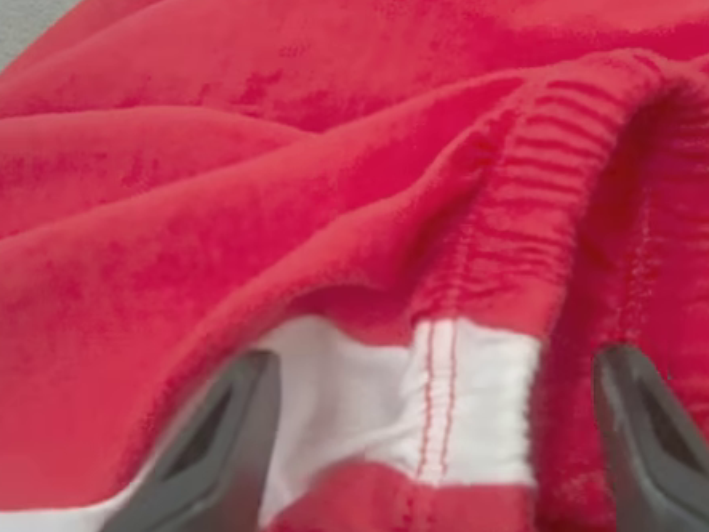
What's the camera depth reading for the spot at pixel column 215, row 12, in millimetres? No need to be exact. Answer in a sentence. The distance between the lens and the spot at pixel column 215, row 12 is 208 millimeters.
Where along the depth axis is the spot at pixel column 391, row 529, counting from the camera, in millimetres? No need to be exact. Answer in a sentence. From the viewpoint of this photo, the spot at pixel column 391, row 529 is 100 millimeters away.
How far away does the elastic waistband at column 653, row 177 sit from the point where this was shot, in millimetres? No need to be exact. Answer in a sentence. The elastic waistband at column 653, row 177 is at a depth of 113 millimeters.
